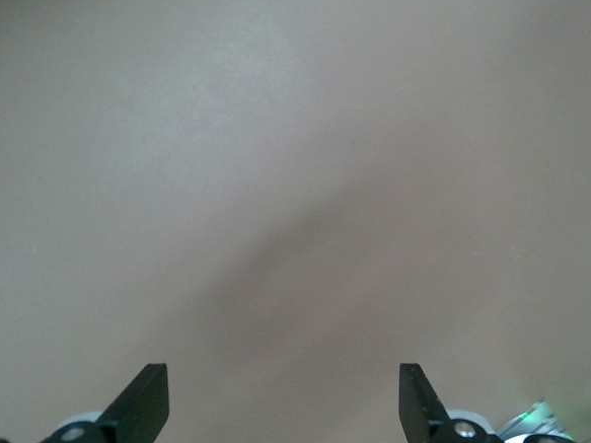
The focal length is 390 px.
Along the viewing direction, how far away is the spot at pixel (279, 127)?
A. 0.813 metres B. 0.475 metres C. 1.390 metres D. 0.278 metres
B.
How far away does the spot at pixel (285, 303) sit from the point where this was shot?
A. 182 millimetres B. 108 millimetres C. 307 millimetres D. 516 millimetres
D.
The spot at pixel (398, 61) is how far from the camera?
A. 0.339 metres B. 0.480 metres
B.
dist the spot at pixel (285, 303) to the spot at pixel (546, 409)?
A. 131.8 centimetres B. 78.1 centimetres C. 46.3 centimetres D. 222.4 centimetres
C.
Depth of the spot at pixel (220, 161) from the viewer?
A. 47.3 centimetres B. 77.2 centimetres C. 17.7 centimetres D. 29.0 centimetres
A.
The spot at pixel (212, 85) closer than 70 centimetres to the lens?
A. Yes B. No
A.
